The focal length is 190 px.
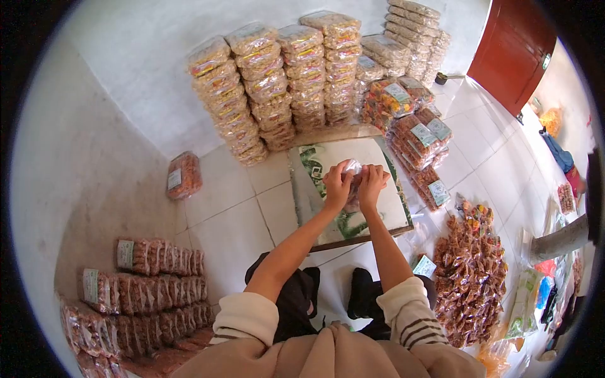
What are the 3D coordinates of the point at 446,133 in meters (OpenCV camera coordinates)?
(0.631, -0.282, 0.657)

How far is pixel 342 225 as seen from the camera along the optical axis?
2.035ft

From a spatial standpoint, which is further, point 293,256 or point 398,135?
point 398,135

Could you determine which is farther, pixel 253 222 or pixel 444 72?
pixel 444 72

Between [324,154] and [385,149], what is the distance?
0.253m

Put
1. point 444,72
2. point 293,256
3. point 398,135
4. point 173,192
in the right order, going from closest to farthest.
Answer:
point 293,256
point 398,135
point 173,192
point 444,72

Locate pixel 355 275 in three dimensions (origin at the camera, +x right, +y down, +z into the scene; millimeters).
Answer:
(198, 310, 695)

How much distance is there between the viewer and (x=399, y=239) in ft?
2.401

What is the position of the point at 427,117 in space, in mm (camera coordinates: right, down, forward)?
(554, -359, 696)

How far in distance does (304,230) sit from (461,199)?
91.2cm

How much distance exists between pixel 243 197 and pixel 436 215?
92.4 centimetres

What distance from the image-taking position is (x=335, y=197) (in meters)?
0.436

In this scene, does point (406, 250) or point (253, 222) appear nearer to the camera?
point (406, 250)

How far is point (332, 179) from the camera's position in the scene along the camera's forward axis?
0.446m

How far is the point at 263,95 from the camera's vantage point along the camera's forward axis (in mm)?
631

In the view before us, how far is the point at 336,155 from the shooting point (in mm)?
697

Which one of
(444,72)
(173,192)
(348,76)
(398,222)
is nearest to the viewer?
(398,222)

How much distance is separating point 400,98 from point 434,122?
192mm

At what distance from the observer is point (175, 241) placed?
0.795m

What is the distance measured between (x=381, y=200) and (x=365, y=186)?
0.836 ft

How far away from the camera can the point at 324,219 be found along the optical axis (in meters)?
0.416

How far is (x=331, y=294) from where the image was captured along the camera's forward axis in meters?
0.679

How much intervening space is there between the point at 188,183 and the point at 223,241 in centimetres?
32.5
